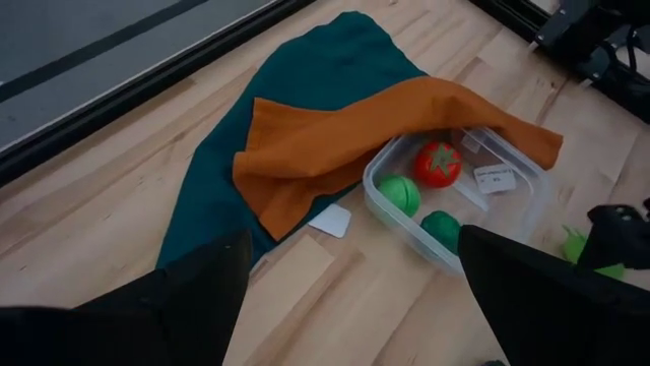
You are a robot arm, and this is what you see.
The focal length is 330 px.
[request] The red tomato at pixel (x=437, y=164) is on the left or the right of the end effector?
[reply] Right
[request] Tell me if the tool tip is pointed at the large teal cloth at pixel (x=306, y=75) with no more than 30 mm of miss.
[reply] No
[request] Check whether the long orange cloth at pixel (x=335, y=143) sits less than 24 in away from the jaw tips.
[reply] Yes
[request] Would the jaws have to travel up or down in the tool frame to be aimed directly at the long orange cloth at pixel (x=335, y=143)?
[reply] Down
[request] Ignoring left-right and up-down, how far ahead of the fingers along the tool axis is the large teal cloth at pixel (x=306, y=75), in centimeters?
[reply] Approx. 37.9 cm
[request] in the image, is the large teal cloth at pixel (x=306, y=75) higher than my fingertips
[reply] Yes
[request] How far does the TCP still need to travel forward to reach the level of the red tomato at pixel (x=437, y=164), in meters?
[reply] Approx. 0.267 m
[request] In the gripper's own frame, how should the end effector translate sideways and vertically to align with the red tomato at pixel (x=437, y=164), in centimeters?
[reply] 11.5 cm right / 4.9 cm down
